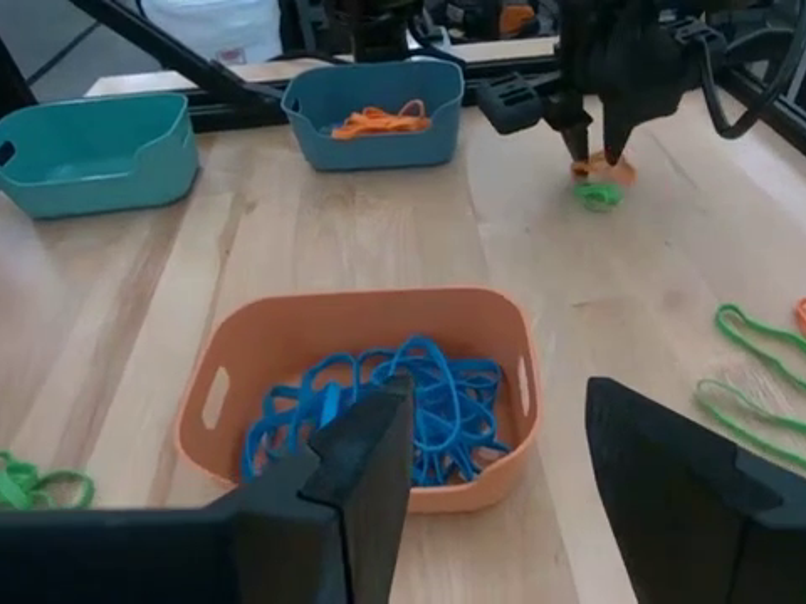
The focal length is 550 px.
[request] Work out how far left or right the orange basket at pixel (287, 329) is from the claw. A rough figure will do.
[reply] Probably 4 in left.
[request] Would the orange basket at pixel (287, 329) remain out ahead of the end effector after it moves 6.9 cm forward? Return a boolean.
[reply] True
